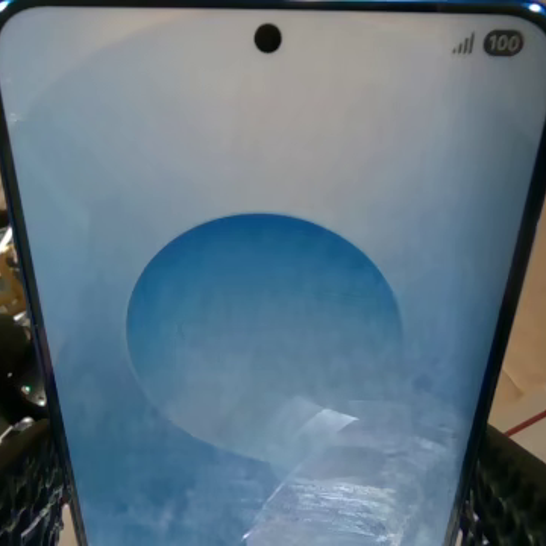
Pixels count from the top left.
how much to move the arm left or right and up or down so it lines up with the phone seen at (x=276, y=156)
No need to be exact. right: 0 cm, up: 6 cm
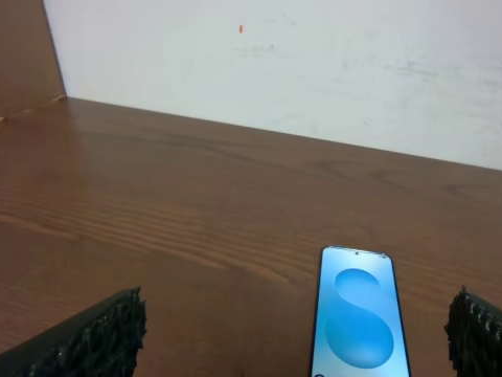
how much to move the arm left or right and up or down so it lines up with the phone seen at (x=358, y=347)
No need to be exact. right: 5 cm, down: 15 cm
